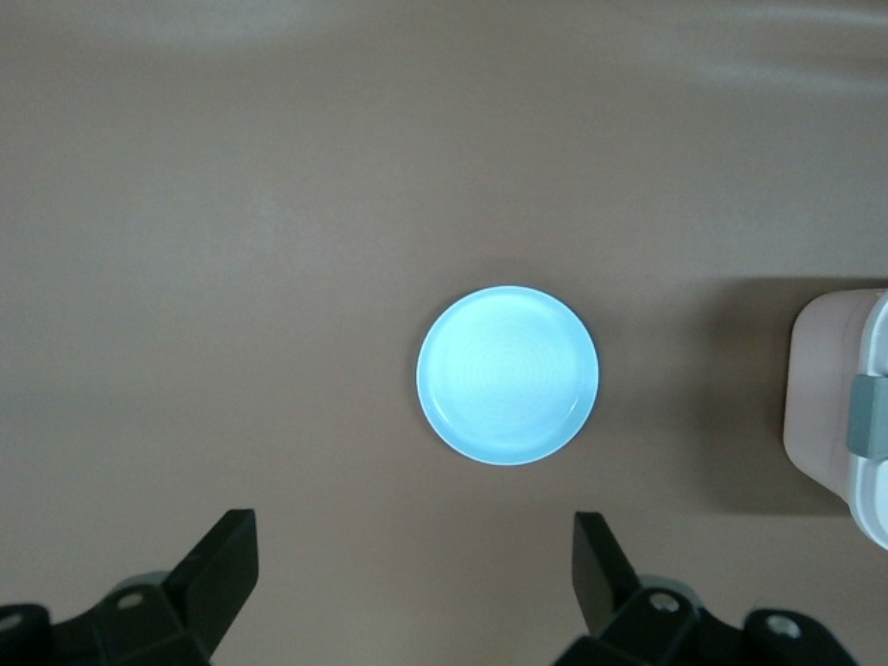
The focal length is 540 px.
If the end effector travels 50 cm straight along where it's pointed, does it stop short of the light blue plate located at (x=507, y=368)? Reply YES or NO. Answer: NO
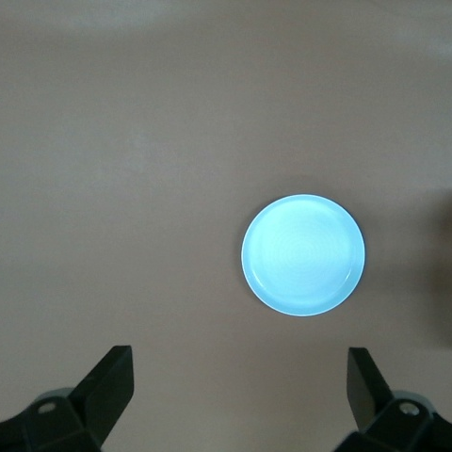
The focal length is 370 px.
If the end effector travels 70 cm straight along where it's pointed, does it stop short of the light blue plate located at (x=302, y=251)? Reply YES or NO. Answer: NO
